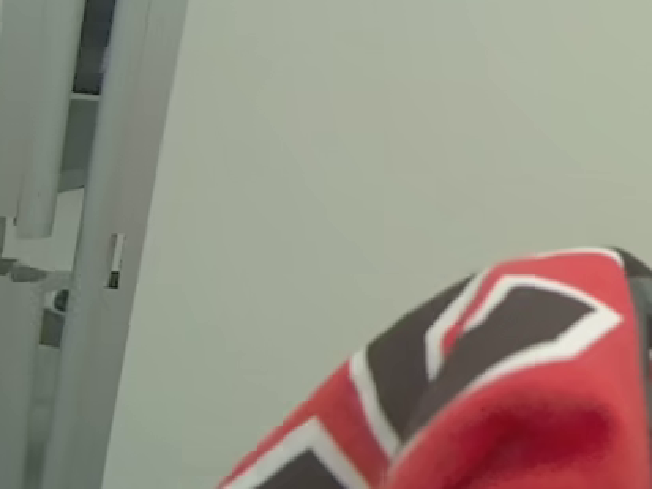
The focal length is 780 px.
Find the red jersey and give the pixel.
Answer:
[523,428]

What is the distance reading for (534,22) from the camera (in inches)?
20.71

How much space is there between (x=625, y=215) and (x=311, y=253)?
24.5 centimetres

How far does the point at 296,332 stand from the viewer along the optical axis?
565mm

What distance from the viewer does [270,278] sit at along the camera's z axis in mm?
550

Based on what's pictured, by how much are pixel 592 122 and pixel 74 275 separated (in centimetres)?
35.6

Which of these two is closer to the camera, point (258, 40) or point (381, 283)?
point (258, 40)

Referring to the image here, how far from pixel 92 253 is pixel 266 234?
9.9cm

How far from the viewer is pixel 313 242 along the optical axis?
548 mm

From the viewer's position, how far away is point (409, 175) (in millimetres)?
545

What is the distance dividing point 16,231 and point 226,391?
0.527ft

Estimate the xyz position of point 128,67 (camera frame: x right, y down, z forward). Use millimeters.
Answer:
(-109, -103, 503)

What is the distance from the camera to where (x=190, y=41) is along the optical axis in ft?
1.64

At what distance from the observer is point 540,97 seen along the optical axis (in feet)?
1.78

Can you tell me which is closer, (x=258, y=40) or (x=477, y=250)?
(x=258, y=40)

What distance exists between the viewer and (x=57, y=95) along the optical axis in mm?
498

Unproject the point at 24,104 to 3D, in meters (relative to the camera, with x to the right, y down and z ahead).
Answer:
(-0.159, -0.077, 0.496)
